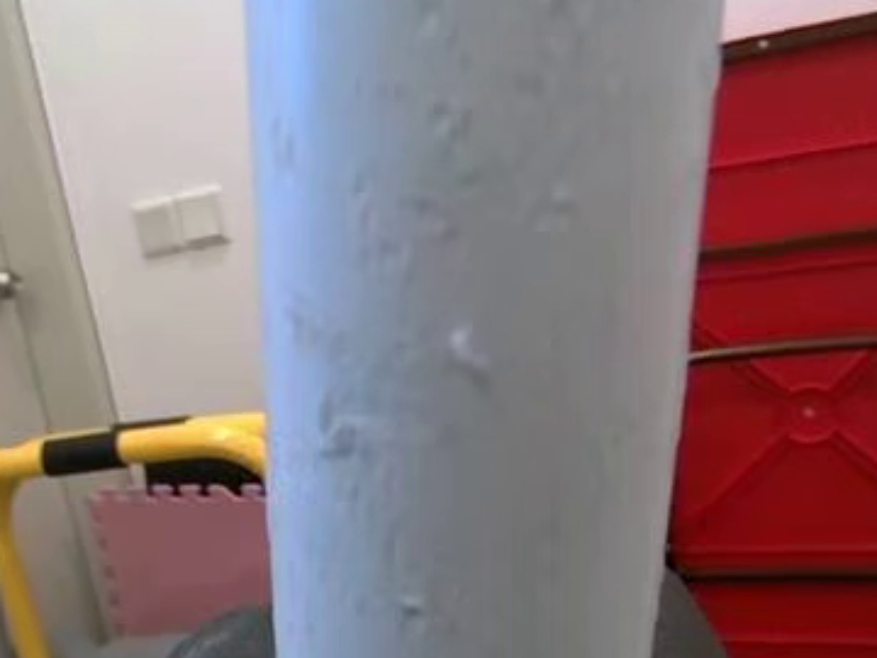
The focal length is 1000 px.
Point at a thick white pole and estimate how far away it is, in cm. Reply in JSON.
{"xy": [488, 57], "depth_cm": 5.1}
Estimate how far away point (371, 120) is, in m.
0.053
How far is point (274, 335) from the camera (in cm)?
6.2
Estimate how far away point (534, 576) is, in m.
0.059
